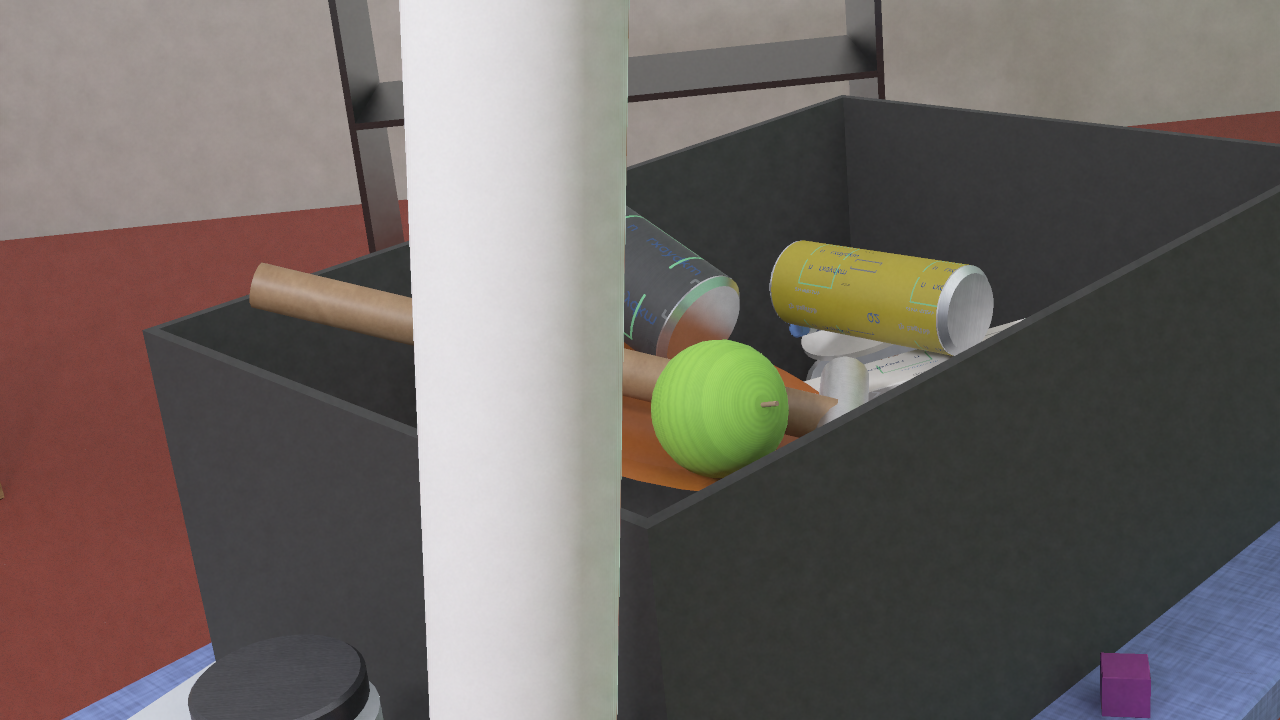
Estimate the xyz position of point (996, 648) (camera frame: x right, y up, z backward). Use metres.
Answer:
(0.178, -0.144, -0.809)

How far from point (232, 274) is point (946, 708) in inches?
128.22

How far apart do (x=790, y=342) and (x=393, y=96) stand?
1.218 metres

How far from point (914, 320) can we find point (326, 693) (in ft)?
1.354

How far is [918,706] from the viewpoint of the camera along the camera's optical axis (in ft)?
2.526

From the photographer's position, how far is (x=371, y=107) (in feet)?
7.462

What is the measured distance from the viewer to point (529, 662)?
0.517 m

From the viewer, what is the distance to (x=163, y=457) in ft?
9.322

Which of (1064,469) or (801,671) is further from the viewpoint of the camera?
(1064,469)

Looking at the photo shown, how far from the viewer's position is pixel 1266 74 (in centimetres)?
426.0

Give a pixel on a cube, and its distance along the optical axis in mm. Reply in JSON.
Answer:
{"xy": [1125, 685], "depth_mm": 836}

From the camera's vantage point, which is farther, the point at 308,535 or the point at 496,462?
the point at 308,535

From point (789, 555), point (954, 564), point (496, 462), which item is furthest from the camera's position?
point (954, 564)

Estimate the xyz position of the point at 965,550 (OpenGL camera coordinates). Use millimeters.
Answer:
(155, -90, -771)

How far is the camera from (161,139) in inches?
166.73

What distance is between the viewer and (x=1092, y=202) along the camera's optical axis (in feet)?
3.682

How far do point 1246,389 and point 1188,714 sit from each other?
0.210m

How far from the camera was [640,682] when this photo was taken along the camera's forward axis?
649 millimetres
